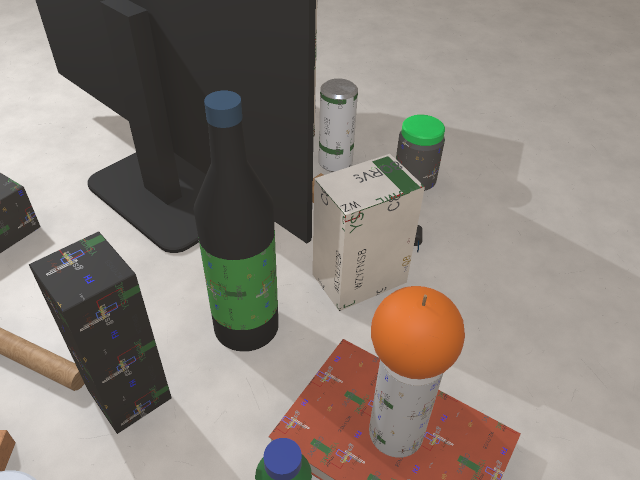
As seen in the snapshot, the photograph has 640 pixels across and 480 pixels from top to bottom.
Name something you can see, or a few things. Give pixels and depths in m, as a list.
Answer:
- box [364,229]: 0.635 m
- bottle [236,234]: 0.542 m

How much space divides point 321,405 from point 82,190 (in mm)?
498

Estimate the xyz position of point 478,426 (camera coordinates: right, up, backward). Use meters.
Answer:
(0.157, -0.185, -0.588)

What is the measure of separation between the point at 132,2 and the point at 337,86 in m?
0.291

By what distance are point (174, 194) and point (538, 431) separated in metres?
0.548

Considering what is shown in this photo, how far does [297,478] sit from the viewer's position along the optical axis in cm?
47.2

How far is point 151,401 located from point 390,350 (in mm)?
291

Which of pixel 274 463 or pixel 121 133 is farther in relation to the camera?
pixel 121 133

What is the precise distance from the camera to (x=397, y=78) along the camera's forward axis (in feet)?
3.661

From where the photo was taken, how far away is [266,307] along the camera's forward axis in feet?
2.082

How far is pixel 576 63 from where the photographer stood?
46.20 inches

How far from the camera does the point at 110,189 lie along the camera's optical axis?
85.2cm

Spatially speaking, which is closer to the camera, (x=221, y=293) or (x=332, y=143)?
(x=221, y=293)

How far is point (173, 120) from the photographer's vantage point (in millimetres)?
747

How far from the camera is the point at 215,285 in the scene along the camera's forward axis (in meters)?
0.602

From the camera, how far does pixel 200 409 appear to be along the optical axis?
61.8 centimetres

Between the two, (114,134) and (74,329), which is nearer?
(74,329)

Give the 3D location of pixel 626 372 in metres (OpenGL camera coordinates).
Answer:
(0.342, -0.148, -0.662)
